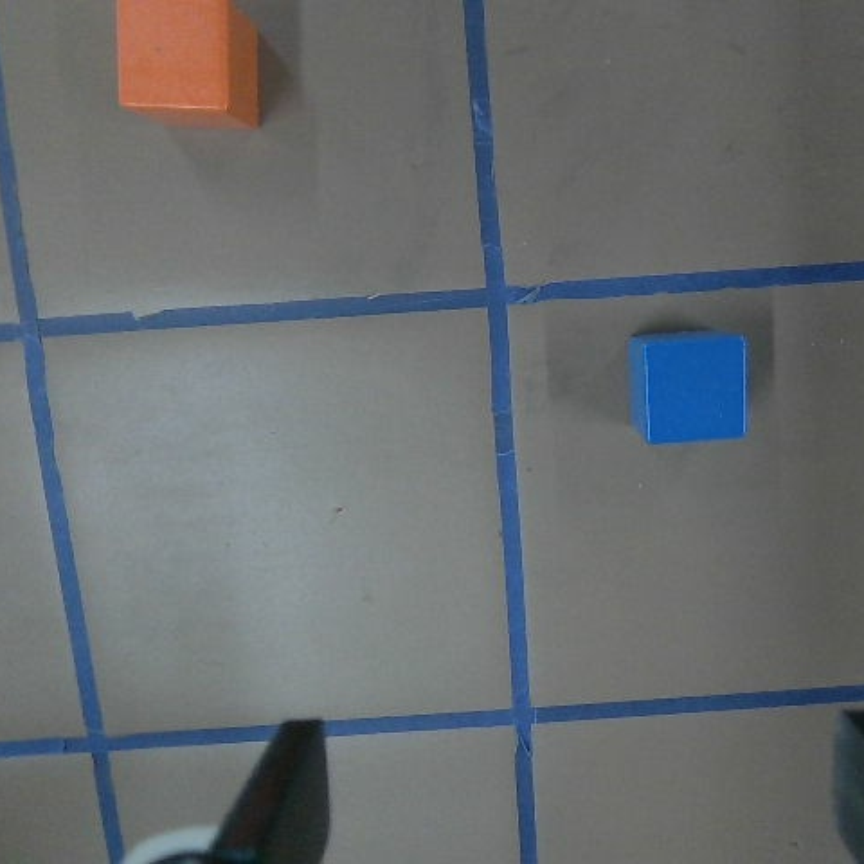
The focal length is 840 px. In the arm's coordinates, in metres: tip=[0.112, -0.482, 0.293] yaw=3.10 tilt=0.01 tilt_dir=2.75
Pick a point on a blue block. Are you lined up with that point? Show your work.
Blue block: pixel (686, 377)
Going straight down, the gripper lands at: (530, 476)
Error right in the picture: about 0.074 m
Error up in the picture: about 0.054 m
Picture right, in the arm's axes = (cos(yaw), sin(yaw)) = (cos(3.10), sin(3.10)) = (-0.999, 0.042)
Picture up, in the arm's axes = (-sin(yaw), cos(yaw)) = (-0.042, -0.999)
Move = error right * picture right + error up * picture up = 0.074 * (-0.999, 0.042) + 0.054 * (-0.042, -0.999) = (-0.076, -0.051) m
Target = tip + move = (0.112, -0.482) + (-0.076, -0.051) = (0.036, -0.533) m
Distance to move = sqrt((-0.076)^2 + (-0.051)^2) = 0.092 m
Lined up (within 0.02 m)? 0.092 >= 0.02, so no
